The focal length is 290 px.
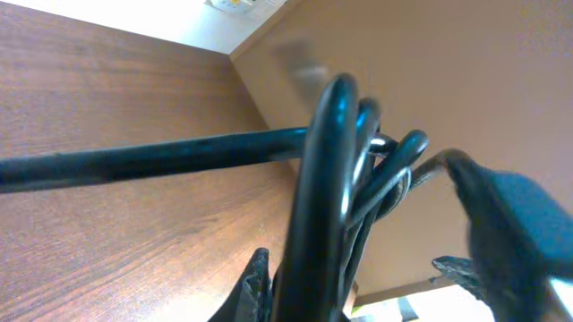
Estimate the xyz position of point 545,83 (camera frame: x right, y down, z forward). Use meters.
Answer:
(0.540, -0.163, 0.601)

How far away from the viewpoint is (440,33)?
0.665m

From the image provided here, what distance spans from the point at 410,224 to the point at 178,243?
59.2 cm

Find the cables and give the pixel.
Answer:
[318,197]

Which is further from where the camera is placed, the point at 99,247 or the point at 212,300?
the point at 212,300

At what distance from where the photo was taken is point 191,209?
1.642 ft

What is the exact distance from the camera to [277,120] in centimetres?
87.5

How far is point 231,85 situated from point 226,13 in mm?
188

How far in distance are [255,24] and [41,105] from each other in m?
0.587

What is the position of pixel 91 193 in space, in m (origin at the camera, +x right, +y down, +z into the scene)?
(-0.258, 0.042, 0.381)

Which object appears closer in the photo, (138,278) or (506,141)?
(138,278)

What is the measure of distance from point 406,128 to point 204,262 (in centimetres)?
56.6

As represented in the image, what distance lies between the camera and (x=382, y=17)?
28.03 inches

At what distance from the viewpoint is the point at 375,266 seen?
0.827 meters

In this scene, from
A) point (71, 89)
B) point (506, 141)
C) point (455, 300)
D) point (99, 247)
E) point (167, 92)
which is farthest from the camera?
point (455, 300)

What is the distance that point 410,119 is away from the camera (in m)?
0.725

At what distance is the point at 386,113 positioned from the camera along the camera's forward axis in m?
0.748

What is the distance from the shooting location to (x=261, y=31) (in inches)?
33.36
